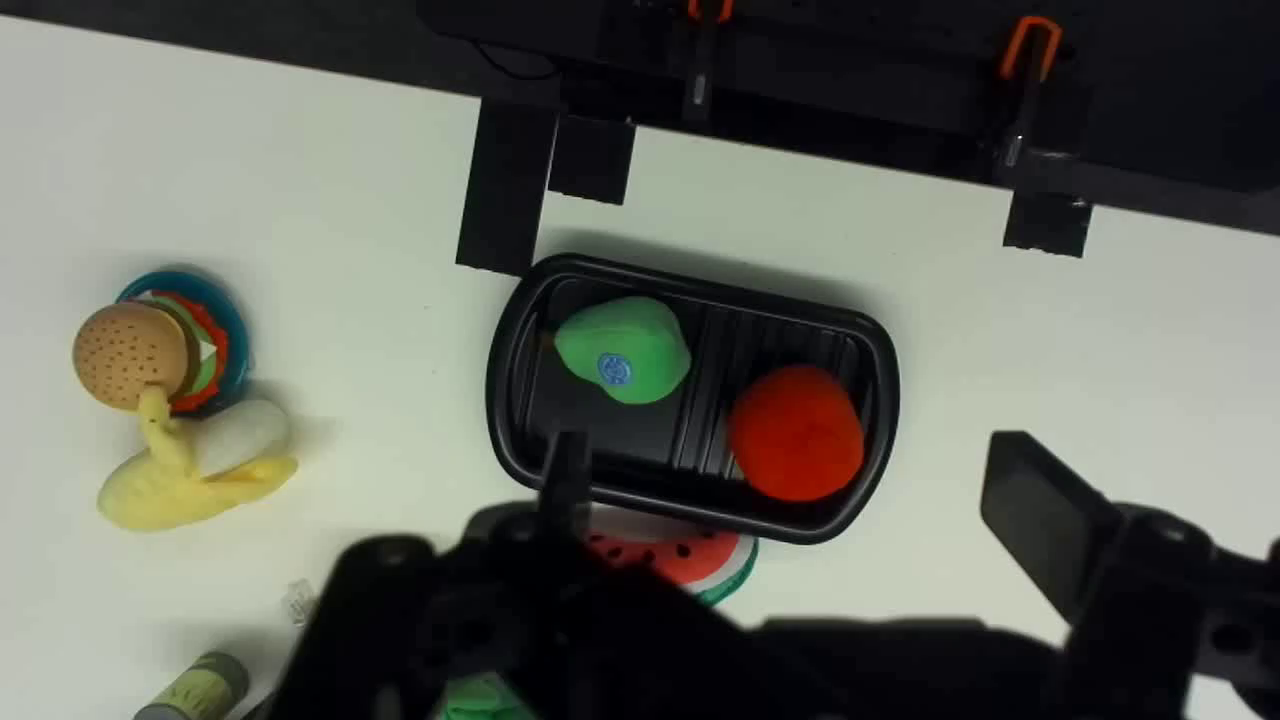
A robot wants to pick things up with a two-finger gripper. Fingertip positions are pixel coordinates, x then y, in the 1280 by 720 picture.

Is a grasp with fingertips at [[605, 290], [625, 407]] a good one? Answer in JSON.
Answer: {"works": true}

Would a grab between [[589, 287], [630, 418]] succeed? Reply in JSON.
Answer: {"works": true}

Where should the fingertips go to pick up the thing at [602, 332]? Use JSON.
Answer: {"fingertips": [[556, 317], [687, 382]]}

